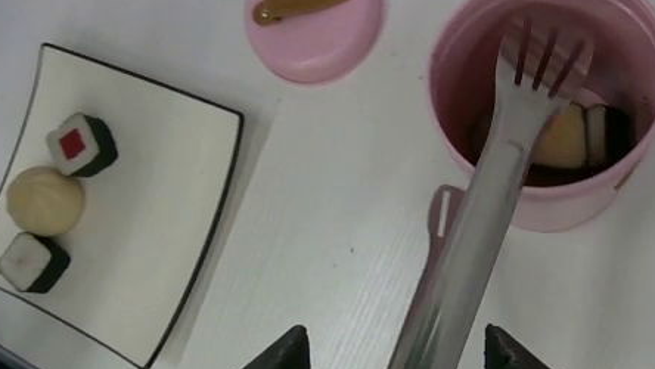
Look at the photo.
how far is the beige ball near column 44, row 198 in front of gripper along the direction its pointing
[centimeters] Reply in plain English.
The along-axis distance from the fingertips to the beige ball near column 44, row 198 works out to 25.7 cm.
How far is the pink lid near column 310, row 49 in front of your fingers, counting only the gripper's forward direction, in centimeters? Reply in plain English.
Depth-wise, along the approach, the pink lid near column 310, row 49 lies in front of the fingers by 31.4 cm.
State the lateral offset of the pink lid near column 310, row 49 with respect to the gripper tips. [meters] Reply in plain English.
The arm's lateral step to align the jaws with the pink lid near column 310, row 49 is 0.063 m left.
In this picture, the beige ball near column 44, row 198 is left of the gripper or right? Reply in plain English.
To line up with the beige ball near column 44, row 198, the gripper must shift left.
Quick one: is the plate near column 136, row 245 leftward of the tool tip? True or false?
True
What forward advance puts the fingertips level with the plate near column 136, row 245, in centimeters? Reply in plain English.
Moving straight along its axis, the tool tip reaches the level of the plate near column 136, row 245 after 23.4 cm.
